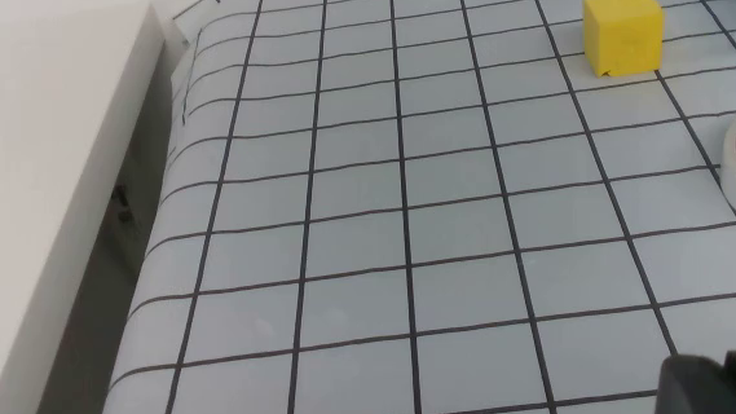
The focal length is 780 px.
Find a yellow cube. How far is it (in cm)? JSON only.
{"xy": [621, 29], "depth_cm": 44.0}
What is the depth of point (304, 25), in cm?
56.8
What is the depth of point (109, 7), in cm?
64.1
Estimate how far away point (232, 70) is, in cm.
52.8
